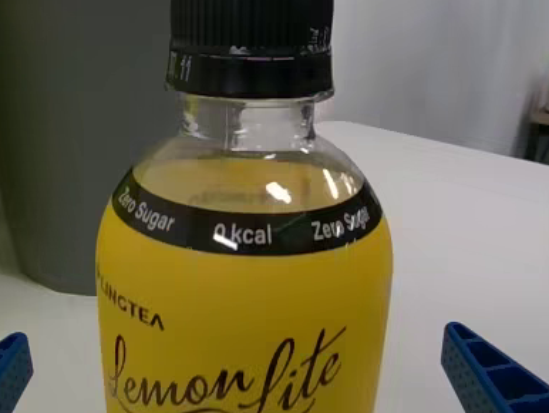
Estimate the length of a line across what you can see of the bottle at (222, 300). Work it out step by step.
Real span ≈ 5.6 cm
Endpoints: (98, 300), (388, 300)
Span in pixels = 388 - 98 = 290 px
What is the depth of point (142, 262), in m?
0.096
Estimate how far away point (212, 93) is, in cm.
9.4
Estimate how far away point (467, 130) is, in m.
1.262
